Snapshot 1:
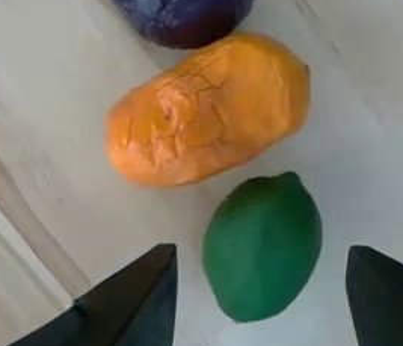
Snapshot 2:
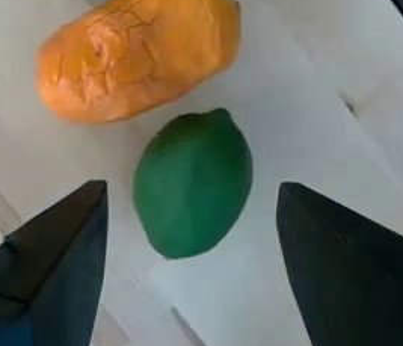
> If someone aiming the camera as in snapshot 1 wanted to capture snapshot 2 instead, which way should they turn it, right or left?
Right.
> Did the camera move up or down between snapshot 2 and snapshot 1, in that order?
Up.
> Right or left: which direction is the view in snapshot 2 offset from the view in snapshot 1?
Right.
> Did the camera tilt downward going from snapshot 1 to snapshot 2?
Yes.
